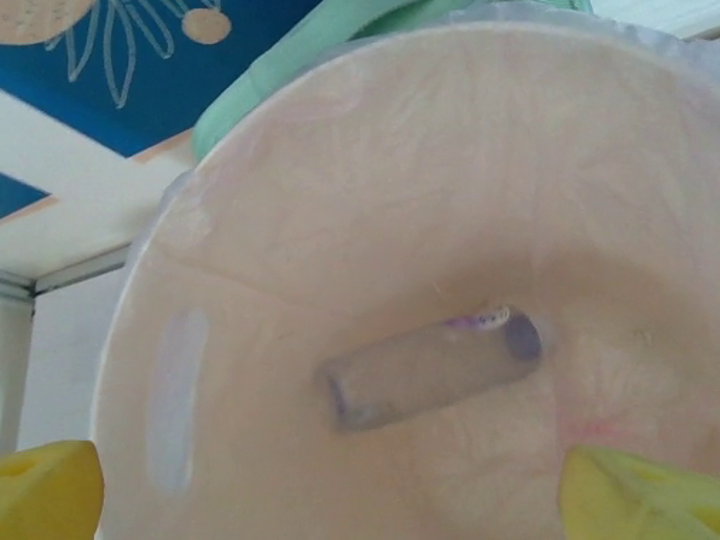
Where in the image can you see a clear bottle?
(433, 370)

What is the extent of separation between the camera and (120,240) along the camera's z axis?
731 mm

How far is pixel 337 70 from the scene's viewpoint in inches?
8.79

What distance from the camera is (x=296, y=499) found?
0.312 meters

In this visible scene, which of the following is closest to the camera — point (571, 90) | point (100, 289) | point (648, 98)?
point (648, 98)

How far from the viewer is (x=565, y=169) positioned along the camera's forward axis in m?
0.260

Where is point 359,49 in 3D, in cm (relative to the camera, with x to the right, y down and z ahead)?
(0.0, -8.6, 21.6)

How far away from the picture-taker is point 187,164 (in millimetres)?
574

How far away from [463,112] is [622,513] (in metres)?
0.195

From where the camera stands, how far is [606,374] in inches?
15.93

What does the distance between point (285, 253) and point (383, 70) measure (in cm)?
11.7

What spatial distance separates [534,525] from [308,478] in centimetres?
18.0

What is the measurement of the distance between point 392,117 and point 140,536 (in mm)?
208

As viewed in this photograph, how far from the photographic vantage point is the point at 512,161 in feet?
0.895

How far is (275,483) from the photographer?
301 millimetres

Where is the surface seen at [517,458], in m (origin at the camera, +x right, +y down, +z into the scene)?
(0.116, 0.140, 0.421)

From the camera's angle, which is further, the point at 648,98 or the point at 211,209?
the point at 211,209

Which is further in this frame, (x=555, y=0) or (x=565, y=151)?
(x=555, y=0)
